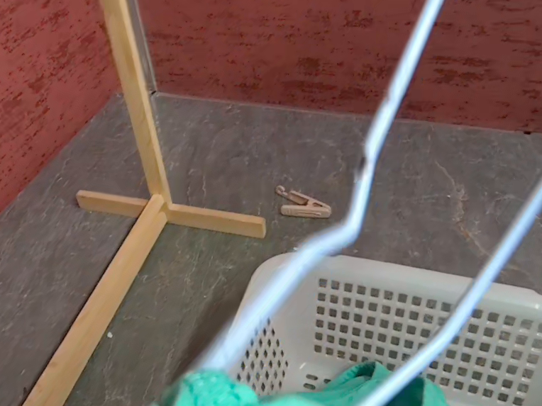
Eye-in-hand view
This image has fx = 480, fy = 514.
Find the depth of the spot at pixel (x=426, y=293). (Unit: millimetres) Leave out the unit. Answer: 401
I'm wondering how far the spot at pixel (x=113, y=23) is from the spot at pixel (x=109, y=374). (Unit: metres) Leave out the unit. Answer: 0.332
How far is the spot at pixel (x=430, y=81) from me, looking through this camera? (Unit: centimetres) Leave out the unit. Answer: 77.8
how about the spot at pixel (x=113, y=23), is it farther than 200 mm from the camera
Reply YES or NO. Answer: YES
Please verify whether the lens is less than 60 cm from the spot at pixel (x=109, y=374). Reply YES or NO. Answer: YES
